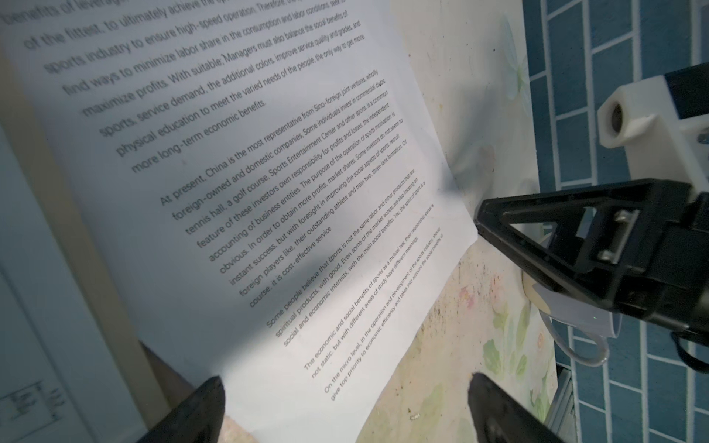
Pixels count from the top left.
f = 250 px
Say the depth of the spot at pixel (x=174, y=211). I need it in cm. Just the number.
9.4
How far does the camera sit from the spot at pixel (x=557, y=277) in cm? Just the number.
15.9
From where the camera stands, is the spot at pixel (x=75, y=366) or the spot at pixel (x=640, y=105) closer?
spot at pixel (x=75, y=366)
